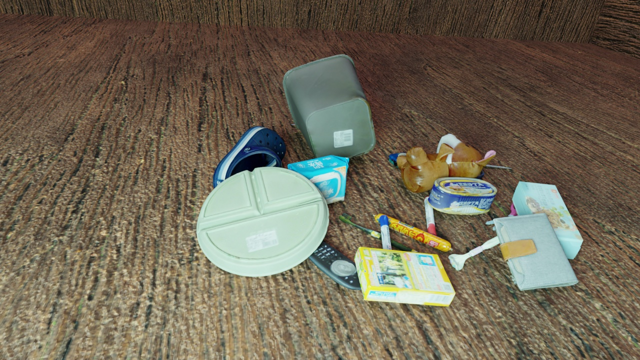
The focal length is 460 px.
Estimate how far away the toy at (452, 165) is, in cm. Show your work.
Endpoints: (401, 176), (495, 151)
Physical size ≈ 21.5 cm
Apparent size = √((495 - 401)² + (176 - 151)²) = 97 px
Distance from the camera = focal length × physical size / apparent size = 460 × 21.5 / 97 = 102.0 cm
